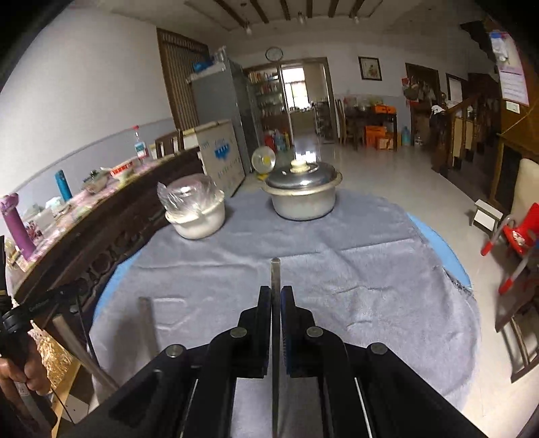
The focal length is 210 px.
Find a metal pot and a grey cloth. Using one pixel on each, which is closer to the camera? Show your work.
Metal pot: pixel (302, 189), depth ≈ 47.6 cm
Grey cloth: pixel (360, 265), depth ≈ 37.7 cm
Compare the depths: 37.7 < 47.6
Closer to the camera: grey cloth
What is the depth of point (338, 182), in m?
0.488
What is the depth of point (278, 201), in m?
0.538
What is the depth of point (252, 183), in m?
2.615
